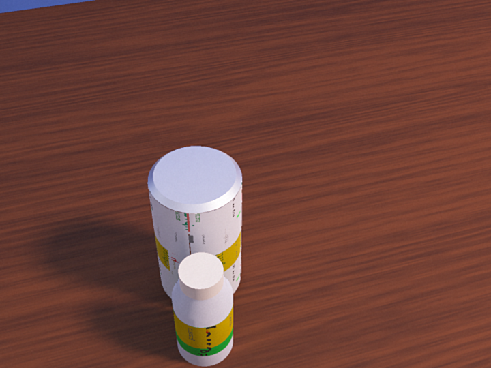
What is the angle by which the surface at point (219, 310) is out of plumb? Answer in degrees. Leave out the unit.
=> 24
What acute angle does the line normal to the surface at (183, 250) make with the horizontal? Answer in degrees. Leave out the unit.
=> 0
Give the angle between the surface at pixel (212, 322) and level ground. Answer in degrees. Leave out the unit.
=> 89
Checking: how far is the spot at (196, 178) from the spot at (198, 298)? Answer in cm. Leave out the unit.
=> 8.2
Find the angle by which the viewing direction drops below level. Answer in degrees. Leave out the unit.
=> 45
